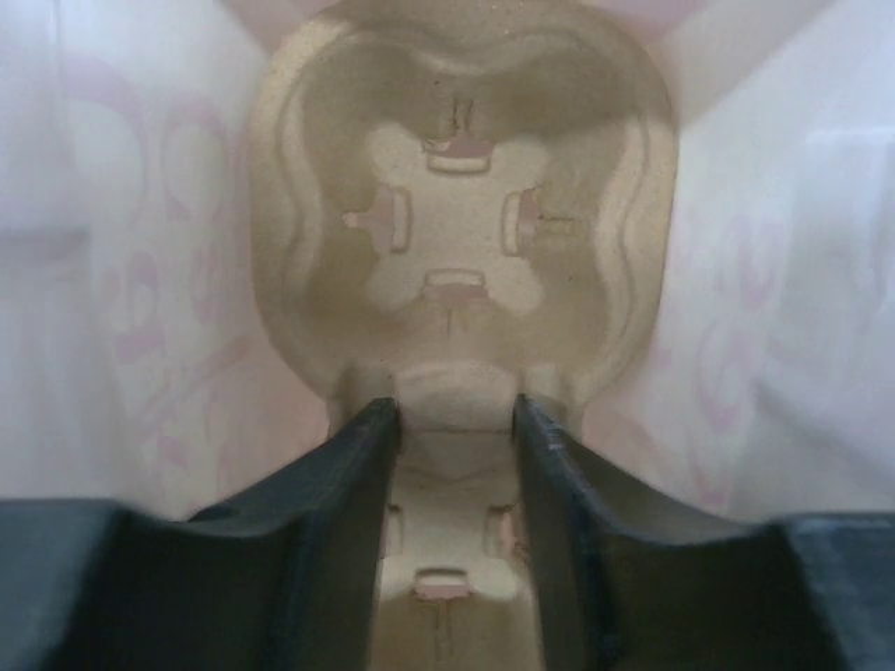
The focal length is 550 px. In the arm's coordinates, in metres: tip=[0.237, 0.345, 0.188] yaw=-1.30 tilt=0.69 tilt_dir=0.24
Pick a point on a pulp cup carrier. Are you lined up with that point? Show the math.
Pulp cup carrier: at (455, 182)
Spot straight below the gripper: (453, 410)
Offset right in the image ≈ 0.001 m
Offset up in the image ≈ 0.059 m
Image right, in the arm's axes = (cos(yaw), sin(yaw)) = (cos(-1.30), sin(-1.30)) = (0.267, -0.964)
Image up, in the arm's axes = (-sin(yaw), cos(yaw)) = (0.964, 0.267)
Move = offset right × image right + offset up × image up = 0.001 × (0.267, -0.964) + 0.059 × (0.964, 0.267) = (0.057, 0.015) m
Target = tip + move = (0.237, 0.345) + (0.057, 0.015) = (0.294, 0.360) m
Distance to move = √(0.057² + 0.015²) = 0.059 m
Lined up (within 0.02 m)? 0.059 ≥ 0.02, so no
